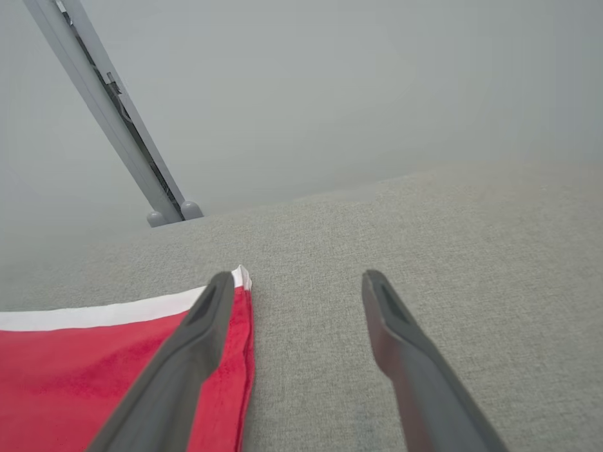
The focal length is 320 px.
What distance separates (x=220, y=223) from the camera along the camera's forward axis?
341 millimetres

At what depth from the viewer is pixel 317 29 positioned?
0.467 metres

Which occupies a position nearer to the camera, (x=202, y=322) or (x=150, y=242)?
(x=202, y=322)

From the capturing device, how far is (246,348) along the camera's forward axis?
0.636ft

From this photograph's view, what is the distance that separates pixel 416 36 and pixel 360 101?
120 millimetres

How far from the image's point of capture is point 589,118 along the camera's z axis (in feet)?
1.813

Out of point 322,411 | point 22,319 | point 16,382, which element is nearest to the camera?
point 322,411

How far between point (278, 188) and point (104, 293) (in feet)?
1.325

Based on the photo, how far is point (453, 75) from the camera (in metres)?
0.509

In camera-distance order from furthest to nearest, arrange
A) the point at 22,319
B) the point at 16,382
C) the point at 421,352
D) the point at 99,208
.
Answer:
the point at 99,208 → the point at 22,319 → the point at 16,382 → the point at 421,352

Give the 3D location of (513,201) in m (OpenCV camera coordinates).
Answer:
(0.177, -0.020, 0.268)

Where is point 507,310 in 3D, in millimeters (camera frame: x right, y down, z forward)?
(119, 49, 185)

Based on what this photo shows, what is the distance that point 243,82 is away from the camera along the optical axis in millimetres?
509

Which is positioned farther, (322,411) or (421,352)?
(322,411)

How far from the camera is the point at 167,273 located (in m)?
0.280

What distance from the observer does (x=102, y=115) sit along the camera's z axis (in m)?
0.528

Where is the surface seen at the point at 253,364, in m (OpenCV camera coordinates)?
(-0.028, 0.081, 0.186)

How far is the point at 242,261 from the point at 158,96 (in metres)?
0.397

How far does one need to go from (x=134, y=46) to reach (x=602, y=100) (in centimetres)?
77.2

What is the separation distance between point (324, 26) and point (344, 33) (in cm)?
3.1

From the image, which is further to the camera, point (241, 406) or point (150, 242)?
point (150, 242)

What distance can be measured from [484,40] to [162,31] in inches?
19.08

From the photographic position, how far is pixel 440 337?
18.0cm
